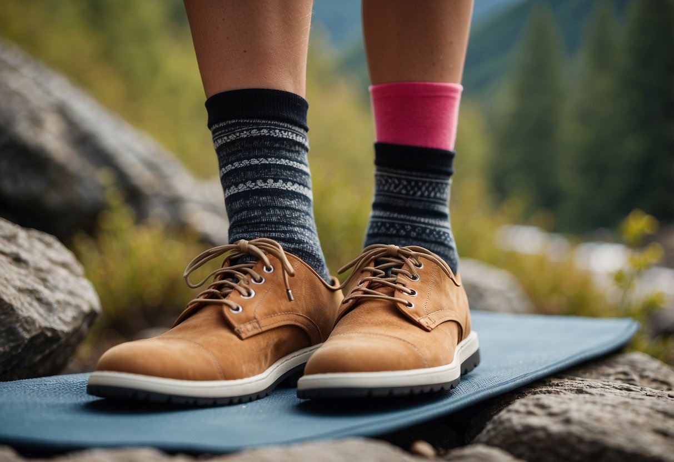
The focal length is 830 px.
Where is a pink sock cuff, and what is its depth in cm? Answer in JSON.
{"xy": [417, 113], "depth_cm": 81.2}
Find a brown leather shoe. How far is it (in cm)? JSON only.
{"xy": [228, 333], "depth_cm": 68.9}
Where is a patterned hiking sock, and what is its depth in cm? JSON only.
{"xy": [266, 170], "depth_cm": 74.9}
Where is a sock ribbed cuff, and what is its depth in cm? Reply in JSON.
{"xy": [256, 106], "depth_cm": 73.8}
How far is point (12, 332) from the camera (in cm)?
77.6
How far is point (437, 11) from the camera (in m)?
0.80
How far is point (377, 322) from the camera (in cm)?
71.4
